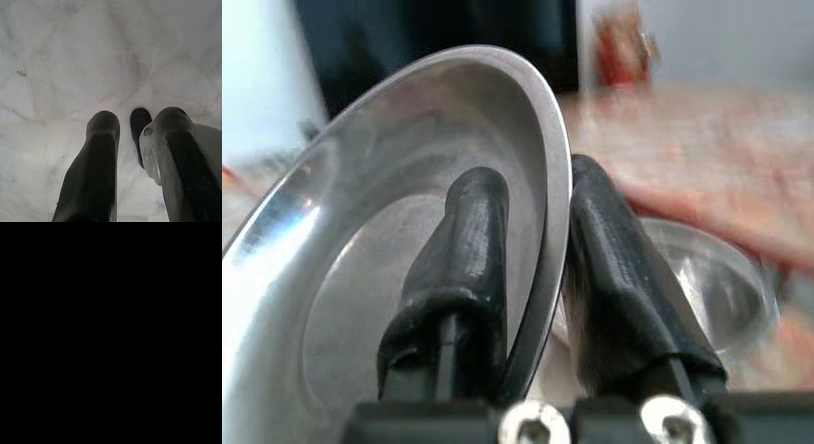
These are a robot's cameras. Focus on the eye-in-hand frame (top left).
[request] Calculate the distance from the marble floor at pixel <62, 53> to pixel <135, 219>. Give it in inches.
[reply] The distance is about 22 inches.
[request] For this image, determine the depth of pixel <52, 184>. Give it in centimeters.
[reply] Pixel <52, 184> sits about 65 centimeters away.
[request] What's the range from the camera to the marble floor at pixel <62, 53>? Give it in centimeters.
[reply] Estimated at 61 centimeters.
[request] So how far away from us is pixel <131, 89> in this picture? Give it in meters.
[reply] Around 0.60 meters.
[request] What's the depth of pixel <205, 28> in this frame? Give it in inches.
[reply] Maybe 22 inches.
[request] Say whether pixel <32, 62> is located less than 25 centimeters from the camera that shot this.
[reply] Nope.
